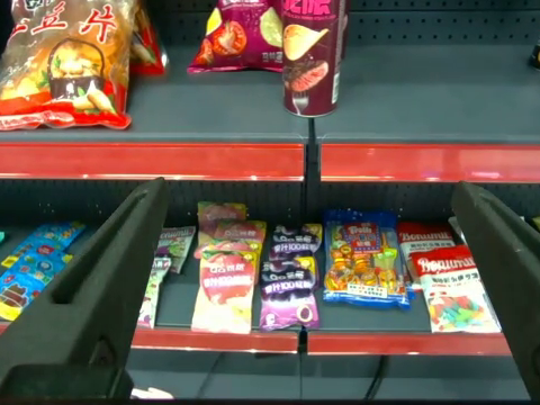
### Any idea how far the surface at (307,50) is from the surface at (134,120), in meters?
0.216

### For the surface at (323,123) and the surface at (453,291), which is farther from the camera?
surface at (453,291)

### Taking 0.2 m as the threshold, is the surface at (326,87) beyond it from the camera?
yes

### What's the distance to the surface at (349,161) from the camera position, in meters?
0.394

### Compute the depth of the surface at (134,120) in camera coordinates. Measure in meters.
0.442

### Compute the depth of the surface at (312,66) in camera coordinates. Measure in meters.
0.400

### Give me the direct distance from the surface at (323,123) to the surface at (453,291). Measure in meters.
0.478

